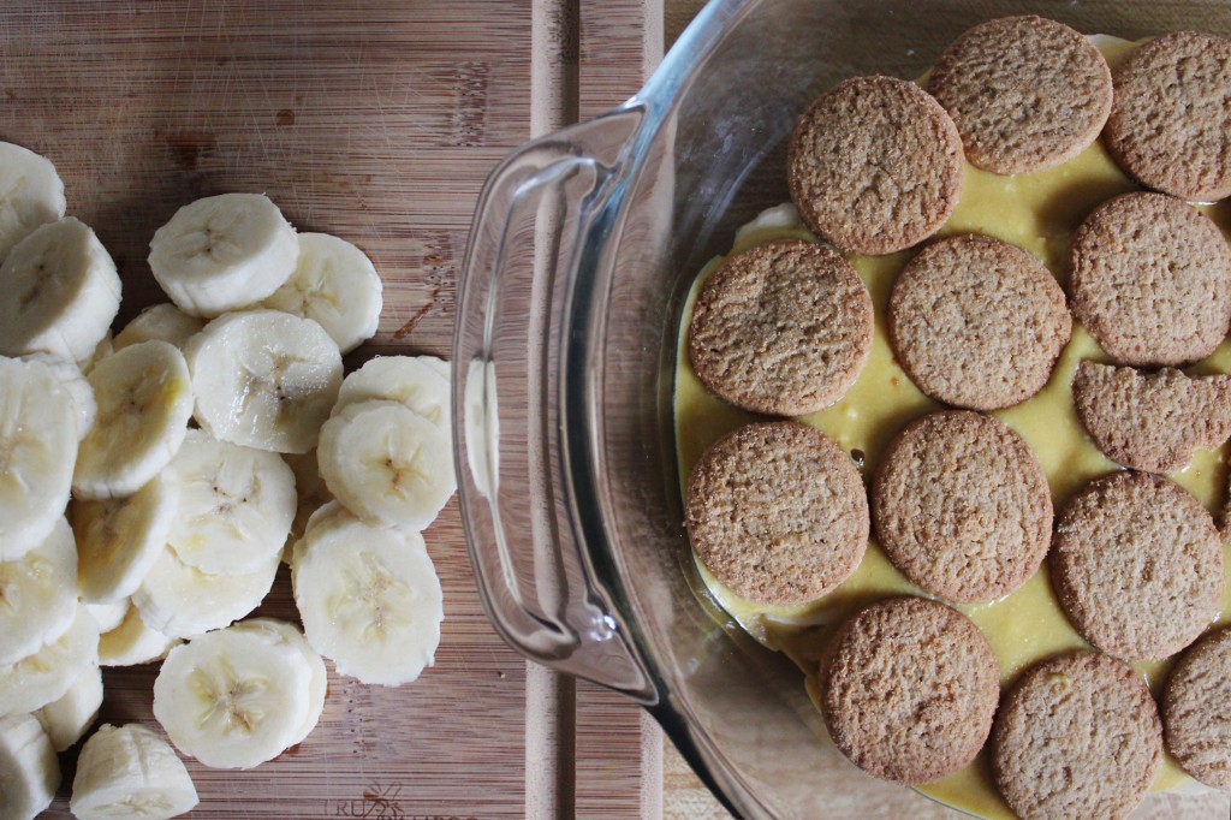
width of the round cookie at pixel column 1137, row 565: 1.6 inches
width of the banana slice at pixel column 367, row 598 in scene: 1.3 inches
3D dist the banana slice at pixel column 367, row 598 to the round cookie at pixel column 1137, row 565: 6.8 inches
